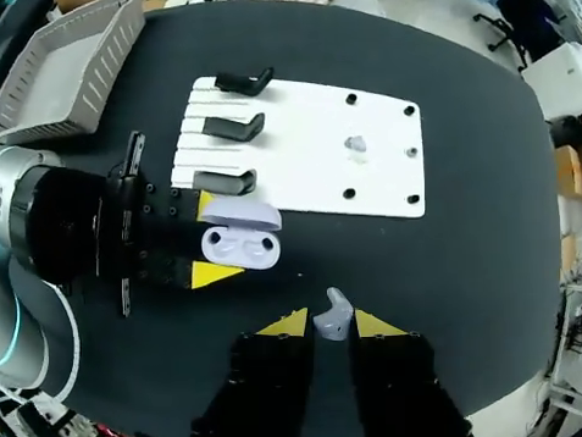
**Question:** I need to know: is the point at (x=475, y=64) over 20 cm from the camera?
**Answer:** Yes

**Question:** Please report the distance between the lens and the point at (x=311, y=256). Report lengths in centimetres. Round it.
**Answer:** 28

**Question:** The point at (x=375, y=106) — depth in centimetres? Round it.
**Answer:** 29

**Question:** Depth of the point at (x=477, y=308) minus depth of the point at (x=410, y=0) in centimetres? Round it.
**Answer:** -97

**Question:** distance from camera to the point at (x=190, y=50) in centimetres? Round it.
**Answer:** 29

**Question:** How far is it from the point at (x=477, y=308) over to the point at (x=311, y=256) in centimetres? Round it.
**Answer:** 26

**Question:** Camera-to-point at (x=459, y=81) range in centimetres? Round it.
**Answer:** 32

